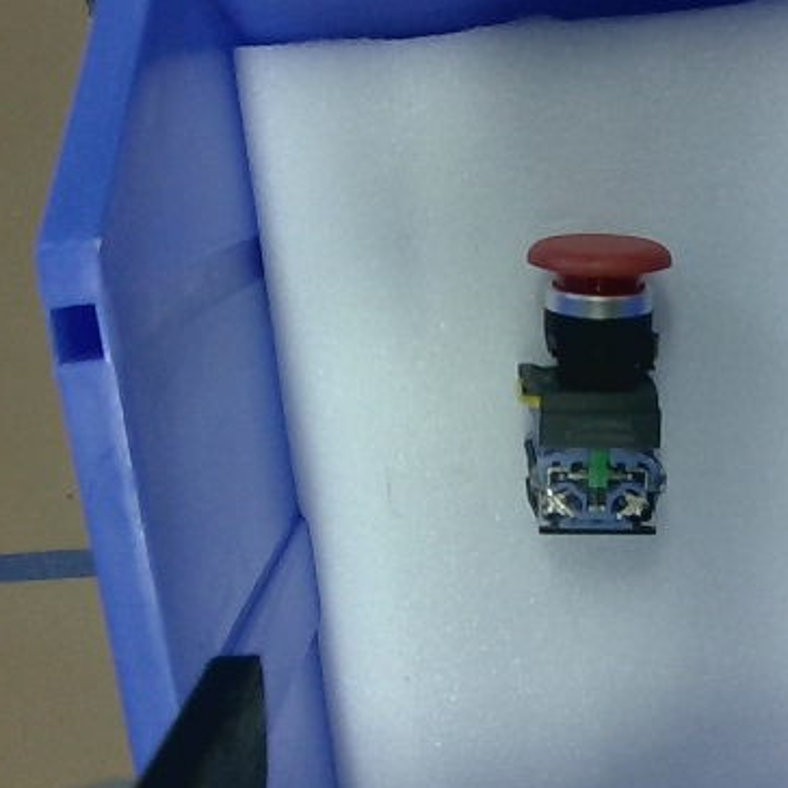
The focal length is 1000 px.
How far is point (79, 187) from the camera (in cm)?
18.7
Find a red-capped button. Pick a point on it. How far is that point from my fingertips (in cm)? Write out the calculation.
Where the fingertips would meet: at (579, 673), depth ≈ 16.0 cm
Red-capped button: at (594, 265), depth ≈ 25.5 cm
Forward = object depth − fingertip depth = 25.5 − 16.0 = 9.5 cm
Right of the fingertips ≈ 1.1 cm
Down from the fingertips ≈ -7.0 cm
Total distance = √(forward² + right² + down²) = √(9.5² + 1.1² + (-7.0)²) = 11.9 cm
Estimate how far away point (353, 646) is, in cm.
30.5
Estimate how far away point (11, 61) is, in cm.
30.4
